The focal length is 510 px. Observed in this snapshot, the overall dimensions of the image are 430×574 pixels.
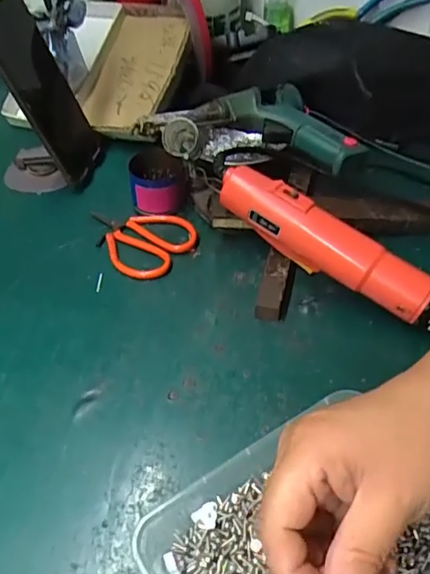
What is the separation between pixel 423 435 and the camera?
0.703ft

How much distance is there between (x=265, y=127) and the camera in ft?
1.55

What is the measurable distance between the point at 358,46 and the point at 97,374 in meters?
0.39

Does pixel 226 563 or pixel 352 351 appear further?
pixel 352 351

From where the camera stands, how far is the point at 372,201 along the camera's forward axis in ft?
1.48

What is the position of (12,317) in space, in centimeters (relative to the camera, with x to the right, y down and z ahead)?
(-17.2, 2.6, 43.2)

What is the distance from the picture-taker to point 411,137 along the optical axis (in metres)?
0.52

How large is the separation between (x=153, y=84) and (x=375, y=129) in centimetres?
25.1

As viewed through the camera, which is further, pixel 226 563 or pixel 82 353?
pixel 82 353

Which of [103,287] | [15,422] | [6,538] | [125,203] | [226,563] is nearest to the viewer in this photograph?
[226,563]

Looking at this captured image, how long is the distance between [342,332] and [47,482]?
0.24 metres

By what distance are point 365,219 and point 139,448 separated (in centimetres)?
27.0

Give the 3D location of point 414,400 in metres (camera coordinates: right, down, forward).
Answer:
(0.088, 0.050, 0.222)

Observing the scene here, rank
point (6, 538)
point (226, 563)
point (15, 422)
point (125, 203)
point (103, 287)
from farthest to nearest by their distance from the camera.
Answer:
point (125, 203), point (103, 287), point (15, 422), point (6, 538), point (226, 563)

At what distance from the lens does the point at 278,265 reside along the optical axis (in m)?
0.43

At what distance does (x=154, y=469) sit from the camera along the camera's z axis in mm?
331

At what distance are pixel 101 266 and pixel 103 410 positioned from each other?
14.5 cm

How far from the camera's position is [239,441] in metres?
0.34

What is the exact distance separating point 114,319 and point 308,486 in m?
0.25

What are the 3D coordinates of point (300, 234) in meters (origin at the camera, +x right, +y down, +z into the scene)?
(0.067, -0.041, 0.402)

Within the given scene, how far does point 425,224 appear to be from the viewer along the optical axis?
0.45 metres

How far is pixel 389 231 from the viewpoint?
45.3 cm

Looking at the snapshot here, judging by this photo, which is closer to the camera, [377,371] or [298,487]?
[298,487]
